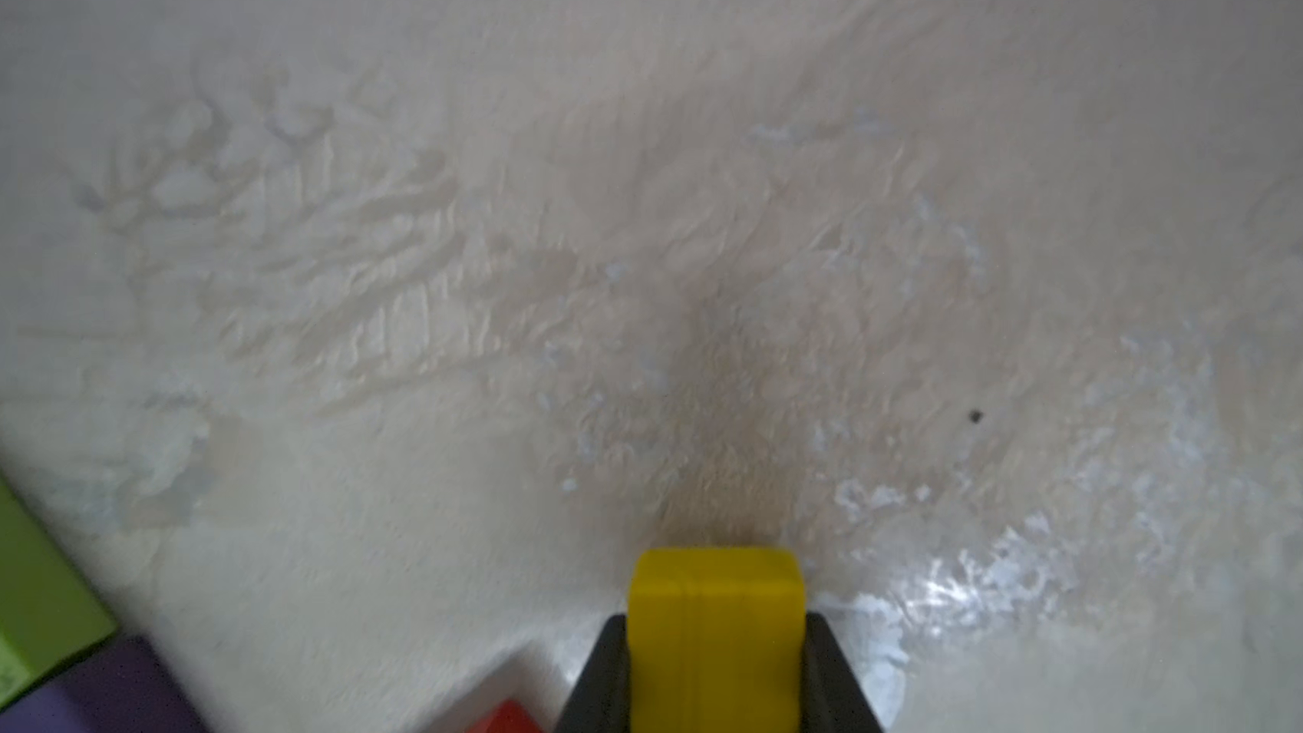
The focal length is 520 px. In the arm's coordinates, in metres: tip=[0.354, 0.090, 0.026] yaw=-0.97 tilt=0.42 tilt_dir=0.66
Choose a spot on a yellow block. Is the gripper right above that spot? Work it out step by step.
Yellow block: pixel (716, 660)
Spot straight below the gripper: (724, 654)
Offset right in the image ≈ -0.001 m
Offset up in the image ≈ 0.007 m
Image right, in the arm's axes = (cos(yaw), sin(yaw)) = (cos(-0.97), sin(-0.97)) = (0.565, -0.825)
Image up, in the arm's axes = (-sin(yaw), cos(yaw)) = (0.825, 0.565)
Move = offset right * image right + offset up * image up = -0.001 * (0.565, -0.825) + 0.007 * (0.825, 0.565) = (0.005, 0.005) m
Goal = tip + move = (0.354, 0.090) + (0.005, 0.005) = (0.359, 0.095) m
Distance to move = sqrt(0.005^2 + 0.005^2) = 0.007 m
Lined up (within 0.02 m)? 0.007 < 0.02, so yes
